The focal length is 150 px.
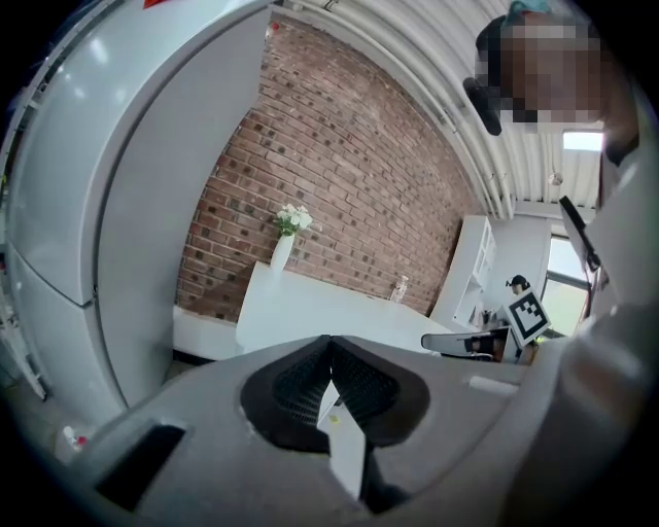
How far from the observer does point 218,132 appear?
0.403 meters

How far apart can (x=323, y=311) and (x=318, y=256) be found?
0.453m

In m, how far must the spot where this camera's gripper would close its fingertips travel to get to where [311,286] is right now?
0.622

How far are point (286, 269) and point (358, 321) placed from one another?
49.5 centimetres

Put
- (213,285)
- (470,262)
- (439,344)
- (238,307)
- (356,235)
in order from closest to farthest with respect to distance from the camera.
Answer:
(439,344) < (213,285) < (238,307) < (356,235) < (470,262)

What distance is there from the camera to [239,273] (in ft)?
2.407

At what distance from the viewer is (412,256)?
123.6cm

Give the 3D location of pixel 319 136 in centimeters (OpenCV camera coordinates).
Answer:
(-5.2, -69.6, 73.6)

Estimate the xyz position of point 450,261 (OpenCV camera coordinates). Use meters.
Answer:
(1.450, 0.026, 1.576)

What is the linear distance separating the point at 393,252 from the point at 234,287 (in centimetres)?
108.7

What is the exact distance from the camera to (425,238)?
1268mm

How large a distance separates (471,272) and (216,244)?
6.874 ft

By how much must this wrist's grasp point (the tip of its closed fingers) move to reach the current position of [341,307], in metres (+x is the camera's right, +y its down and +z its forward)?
(0.040, 0.132, 0.479)

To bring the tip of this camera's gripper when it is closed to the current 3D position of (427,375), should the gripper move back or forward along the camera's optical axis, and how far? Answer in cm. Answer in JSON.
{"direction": "back", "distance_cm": 6.0}

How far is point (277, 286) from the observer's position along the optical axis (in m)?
0.529

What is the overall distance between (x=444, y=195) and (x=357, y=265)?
4.014 feet

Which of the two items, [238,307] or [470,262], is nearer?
[238,307]

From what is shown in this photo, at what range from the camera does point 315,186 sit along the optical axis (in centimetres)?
79.8

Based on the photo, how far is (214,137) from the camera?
400 mm

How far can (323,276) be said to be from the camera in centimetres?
93.4

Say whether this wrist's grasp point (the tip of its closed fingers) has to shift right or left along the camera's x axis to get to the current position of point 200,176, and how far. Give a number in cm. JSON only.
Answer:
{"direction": "left", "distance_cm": 50.4}

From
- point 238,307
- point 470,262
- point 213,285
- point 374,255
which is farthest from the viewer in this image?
point 470,262

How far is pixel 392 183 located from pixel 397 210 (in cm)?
19.9

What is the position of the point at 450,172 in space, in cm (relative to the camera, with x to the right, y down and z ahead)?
(131.0, -94.6, 128.7)

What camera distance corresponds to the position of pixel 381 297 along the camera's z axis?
1182 mm

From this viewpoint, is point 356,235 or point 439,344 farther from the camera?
point 356,235

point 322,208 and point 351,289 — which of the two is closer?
point 322,208
